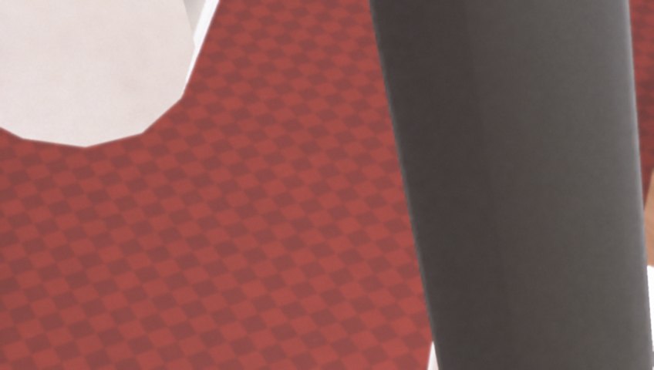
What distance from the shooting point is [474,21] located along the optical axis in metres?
0.376

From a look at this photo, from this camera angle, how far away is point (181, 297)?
211.7 centimetres

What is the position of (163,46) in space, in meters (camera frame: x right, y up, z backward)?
(-0.045, 0.038, -0.441)

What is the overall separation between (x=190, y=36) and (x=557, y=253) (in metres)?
0.115

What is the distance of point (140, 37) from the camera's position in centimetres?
44.0

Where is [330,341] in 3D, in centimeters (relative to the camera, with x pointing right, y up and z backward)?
(0.4, -20.2, -206.6)

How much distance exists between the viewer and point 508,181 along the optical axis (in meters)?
0.405

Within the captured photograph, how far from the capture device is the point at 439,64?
38.9cm

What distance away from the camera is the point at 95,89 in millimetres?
455

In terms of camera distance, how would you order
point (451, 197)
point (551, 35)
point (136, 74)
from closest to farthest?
point (551, 35), point (451, 197), point (136, 74)

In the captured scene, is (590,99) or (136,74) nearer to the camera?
(590,99)

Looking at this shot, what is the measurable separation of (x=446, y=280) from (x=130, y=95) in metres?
0.103

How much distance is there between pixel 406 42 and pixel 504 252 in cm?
6.6

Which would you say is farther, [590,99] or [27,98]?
[27,98]

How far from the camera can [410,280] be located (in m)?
2.159

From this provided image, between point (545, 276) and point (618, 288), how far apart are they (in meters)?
0.026

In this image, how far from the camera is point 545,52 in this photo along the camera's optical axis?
38.2 cm

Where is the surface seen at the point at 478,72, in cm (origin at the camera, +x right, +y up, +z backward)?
(3.6, 2.7, -38.5)

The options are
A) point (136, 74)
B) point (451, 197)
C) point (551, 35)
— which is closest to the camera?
point (551, 35)

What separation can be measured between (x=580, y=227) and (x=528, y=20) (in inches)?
2.69

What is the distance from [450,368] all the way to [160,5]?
5.31 inches

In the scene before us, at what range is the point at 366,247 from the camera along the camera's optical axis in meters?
2.205
